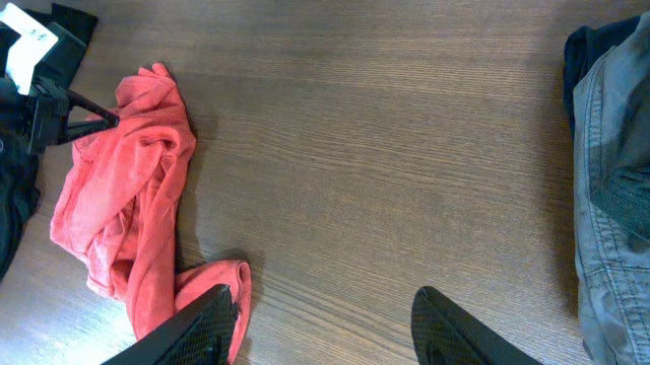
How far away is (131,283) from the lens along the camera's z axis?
1.314ft

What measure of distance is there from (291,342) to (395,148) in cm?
24.4

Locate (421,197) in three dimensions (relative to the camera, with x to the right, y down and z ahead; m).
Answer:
(0.104, 0.016, 0.342)

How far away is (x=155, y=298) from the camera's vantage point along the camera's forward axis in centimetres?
39.0

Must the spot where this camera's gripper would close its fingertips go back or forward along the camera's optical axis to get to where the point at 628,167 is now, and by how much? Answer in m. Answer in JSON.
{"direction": "forward", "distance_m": 0.121}

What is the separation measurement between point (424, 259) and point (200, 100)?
1.189ft

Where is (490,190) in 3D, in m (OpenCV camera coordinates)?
(0.164, 0.008, 0.321)

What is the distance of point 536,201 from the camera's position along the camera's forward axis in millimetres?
305

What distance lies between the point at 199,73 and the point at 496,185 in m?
0.41

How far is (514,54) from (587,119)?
119 mm

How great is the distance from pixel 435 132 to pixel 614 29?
0.16 meters

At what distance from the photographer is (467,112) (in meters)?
0.34

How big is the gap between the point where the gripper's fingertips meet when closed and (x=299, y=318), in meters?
0.30

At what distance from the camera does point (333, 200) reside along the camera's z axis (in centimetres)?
37.5

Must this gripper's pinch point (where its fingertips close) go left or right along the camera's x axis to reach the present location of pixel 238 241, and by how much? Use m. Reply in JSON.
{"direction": "left", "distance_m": 0.104}

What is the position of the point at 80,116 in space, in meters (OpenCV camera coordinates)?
(-0.406, -0.111, 0.549)

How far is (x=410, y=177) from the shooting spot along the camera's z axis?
349 mm

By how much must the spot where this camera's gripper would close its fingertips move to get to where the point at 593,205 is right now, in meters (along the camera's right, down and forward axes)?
(0.198, -0.018, 0.143)

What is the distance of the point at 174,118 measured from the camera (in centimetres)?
45.3

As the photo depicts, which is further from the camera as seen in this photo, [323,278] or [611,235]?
[323,278]

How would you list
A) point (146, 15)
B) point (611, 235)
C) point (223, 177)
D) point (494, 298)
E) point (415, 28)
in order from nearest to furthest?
point (611, 235) < point (494, 298) < point (415, 28) < point (223, 177) < point (146, 15)

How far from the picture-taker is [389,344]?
330mm

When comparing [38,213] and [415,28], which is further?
[38,213]

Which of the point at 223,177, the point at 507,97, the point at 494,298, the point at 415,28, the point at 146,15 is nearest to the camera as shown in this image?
the point at 494,298

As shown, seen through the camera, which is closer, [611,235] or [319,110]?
[611,235]

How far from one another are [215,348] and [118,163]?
417 mm

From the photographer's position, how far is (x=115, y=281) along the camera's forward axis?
421 millimetres
